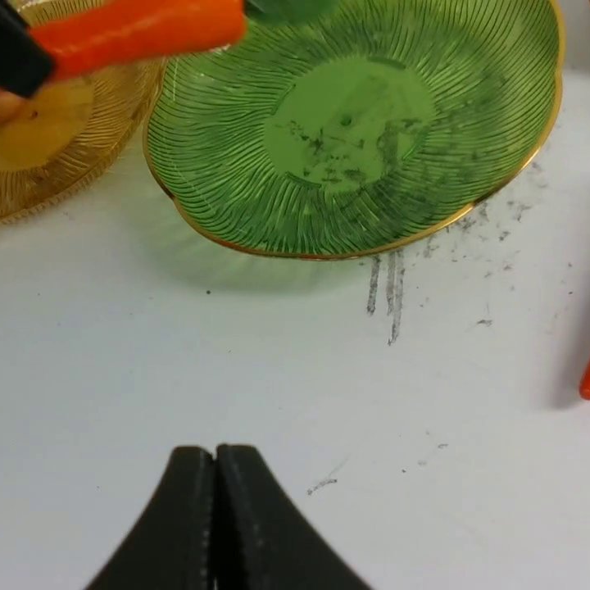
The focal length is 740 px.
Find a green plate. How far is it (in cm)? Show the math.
Location: (339, 129)
Edges: (146, 129), (550, 129)
Span in the image = 550 - 146 = 404 px
Real span ~ 24.2 cm
Depth = focal length * real span / span in the image = 740 * 24.2 / 404 = 44.3 cm
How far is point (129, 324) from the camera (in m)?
0.492
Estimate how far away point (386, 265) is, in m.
0.439
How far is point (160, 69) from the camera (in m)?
0.524
